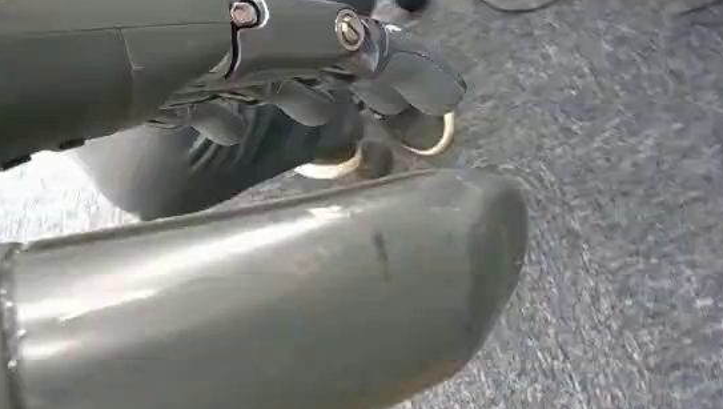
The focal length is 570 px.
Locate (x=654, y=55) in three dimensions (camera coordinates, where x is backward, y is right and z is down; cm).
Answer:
(-72.2, 34.9, -17.8)

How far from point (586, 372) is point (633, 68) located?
1.240 feet

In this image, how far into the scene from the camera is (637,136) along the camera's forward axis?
680 millimetres

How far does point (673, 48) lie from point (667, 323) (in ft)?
1.117

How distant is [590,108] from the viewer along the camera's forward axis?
72.7 cm

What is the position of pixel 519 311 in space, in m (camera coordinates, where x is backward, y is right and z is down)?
(-0.645, 0.174, 0.119)

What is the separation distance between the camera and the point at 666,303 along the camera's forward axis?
0.579 metres

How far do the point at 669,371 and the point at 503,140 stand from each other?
13.29 inches

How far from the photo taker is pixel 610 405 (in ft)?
1.828

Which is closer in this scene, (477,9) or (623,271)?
(623,271)

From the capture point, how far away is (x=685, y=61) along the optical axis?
0.699 metres

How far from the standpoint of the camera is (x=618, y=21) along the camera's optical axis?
0.771 meters

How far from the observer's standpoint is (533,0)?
856mm

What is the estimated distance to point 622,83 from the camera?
72.3 centimetres

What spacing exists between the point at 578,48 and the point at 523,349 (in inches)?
16.00

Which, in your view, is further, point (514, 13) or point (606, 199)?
point (514, 13)

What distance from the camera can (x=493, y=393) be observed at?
2.014ft

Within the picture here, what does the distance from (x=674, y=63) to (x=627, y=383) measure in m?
0.382

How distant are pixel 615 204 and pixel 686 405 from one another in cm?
22.0

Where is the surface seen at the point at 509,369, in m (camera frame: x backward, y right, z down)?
(-0.617, 0.157, 0.178)

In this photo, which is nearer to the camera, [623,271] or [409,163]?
[623,271]
